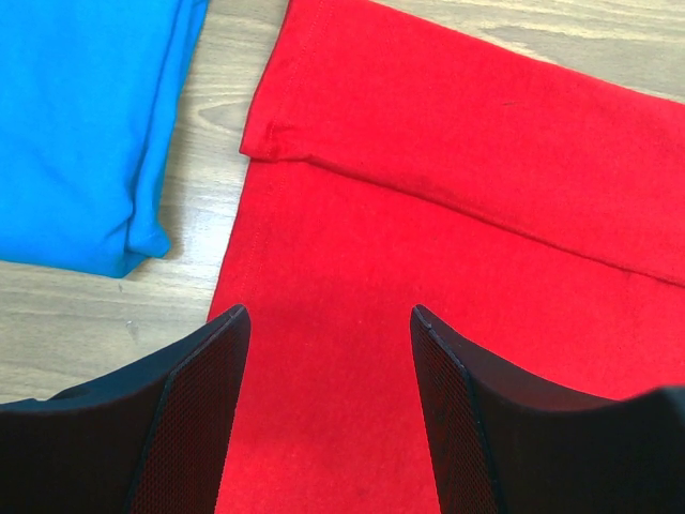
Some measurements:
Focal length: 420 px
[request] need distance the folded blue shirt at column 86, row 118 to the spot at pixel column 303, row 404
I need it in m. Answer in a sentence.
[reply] The distance of the folded blue shirt at column 86, row 118 from the spot at pixel column 303, row 404 is about 0.193 m.
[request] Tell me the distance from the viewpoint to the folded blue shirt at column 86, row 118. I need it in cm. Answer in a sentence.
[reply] From the lens, the folded blue shirt at column 86, row 118 is about 21.3 cm away.
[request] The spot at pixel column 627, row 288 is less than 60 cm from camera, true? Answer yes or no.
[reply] yes
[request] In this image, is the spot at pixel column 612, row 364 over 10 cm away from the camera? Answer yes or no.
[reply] yes
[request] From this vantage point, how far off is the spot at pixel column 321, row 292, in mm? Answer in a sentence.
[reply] The estimated depth of the spot at pixel column 321, row 292 from the camera is 247 mm.
